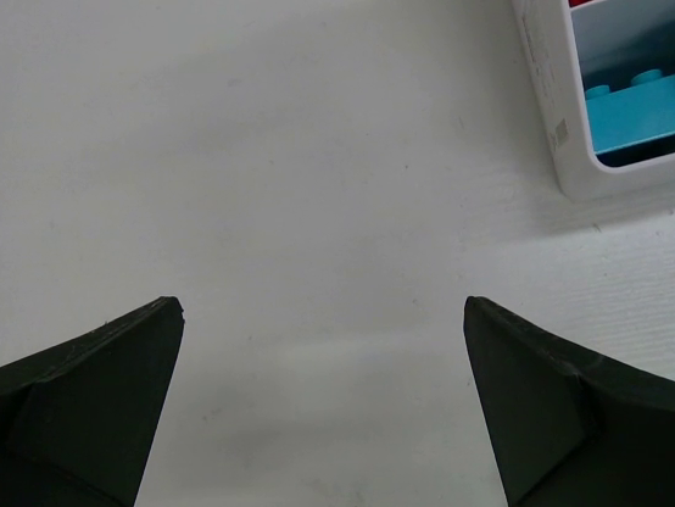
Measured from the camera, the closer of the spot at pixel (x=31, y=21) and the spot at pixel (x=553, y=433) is the spot at pixel (x=553, y=433).
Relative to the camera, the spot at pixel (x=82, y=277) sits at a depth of three hundred four millimetres.
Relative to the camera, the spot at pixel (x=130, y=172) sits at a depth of two hundred ninety-seven millimetres.
